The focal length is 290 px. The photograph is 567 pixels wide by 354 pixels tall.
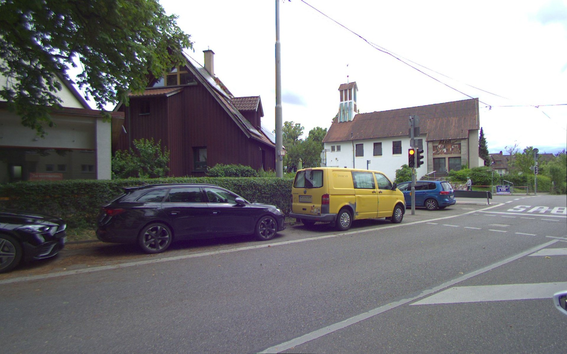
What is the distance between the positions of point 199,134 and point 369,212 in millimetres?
10683

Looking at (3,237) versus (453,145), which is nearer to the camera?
(3,237)

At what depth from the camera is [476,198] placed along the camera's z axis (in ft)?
70.4

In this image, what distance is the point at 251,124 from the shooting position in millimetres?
18941

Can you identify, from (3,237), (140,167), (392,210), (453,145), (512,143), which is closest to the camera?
(3,237)

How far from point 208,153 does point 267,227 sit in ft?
32.2

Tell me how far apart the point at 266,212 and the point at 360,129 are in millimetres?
49152

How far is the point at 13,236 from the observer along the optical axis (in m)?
4.76

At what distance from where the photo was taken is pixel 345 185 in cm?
933

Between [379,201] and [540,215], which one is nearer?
[379,201]

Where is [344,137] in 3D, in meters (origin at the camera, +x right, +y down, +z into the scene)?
(10.91, -7.49, 53.62)

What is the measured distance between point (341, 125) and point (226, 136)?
44306 millimetres

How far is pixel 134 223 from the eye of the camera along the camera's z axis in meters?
5.84

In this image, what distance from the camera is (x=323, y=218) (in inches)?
348

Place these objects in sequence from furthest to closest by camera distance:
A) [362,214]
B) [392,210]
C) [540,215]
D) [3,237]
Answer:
1. [540,215]
2. [392,210]
3. [362,214]
4. [3,237]

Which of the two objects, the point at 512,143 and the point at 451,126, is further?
the point at 512,143

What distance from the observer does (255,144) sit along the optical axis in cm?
1735

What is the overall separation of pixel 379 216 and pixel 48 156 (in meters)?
16.9

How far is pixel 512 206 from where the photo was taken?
51.1 feet

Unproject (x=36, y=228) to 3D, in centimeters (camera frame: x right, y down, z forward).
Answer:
(-436, 83, 508)

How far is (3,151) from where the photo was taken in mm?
14321

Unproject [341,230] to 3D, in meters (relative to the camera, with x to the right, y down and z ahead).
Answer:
(1.69, 1.50, 8.85)

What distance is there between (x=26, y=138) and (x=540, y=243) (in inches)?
662
